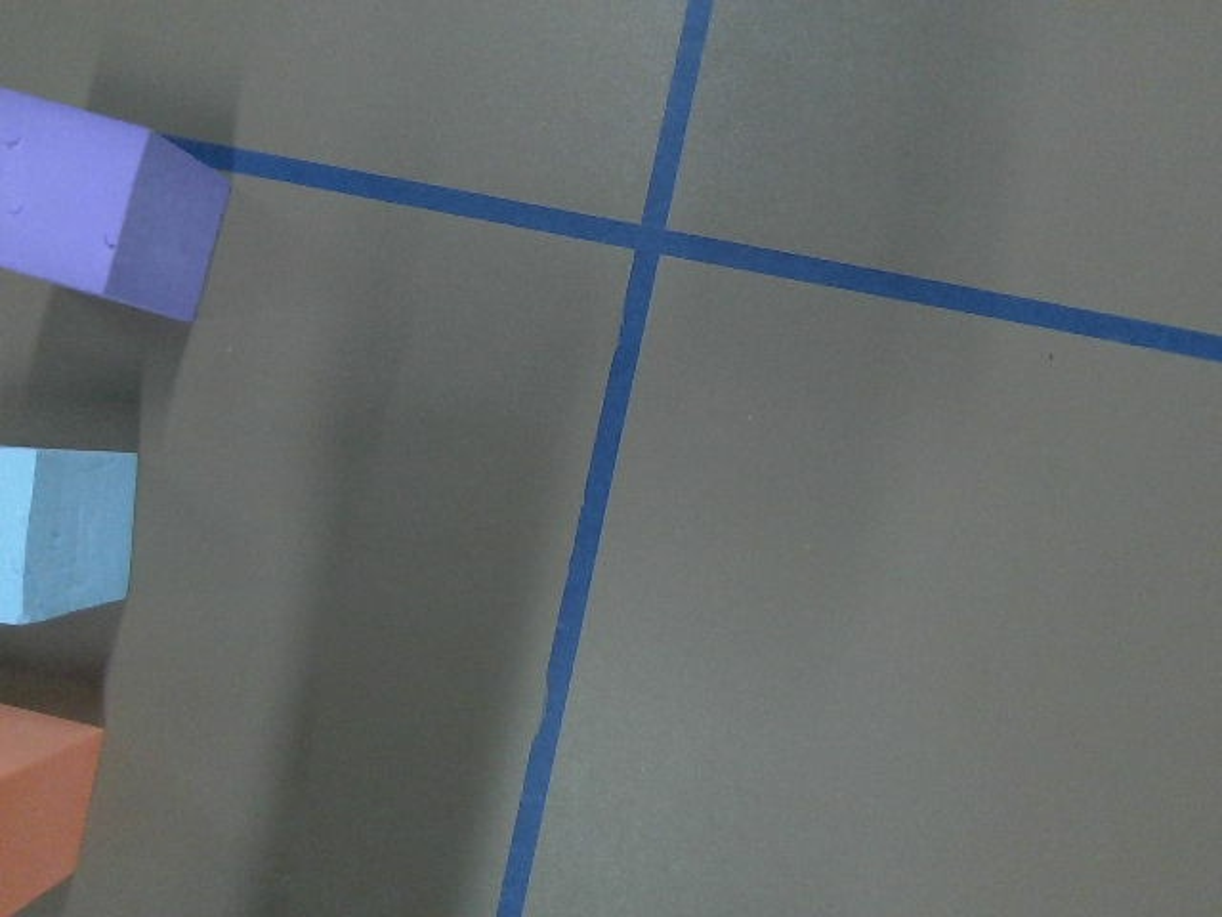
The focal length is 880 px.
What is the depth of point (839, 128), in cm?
35.6
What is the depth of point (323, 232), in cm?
36.4
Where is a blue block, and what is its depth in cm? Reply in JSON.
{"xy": [58, 533], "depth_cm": 32.0}
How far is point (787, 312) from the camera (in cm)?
35.6
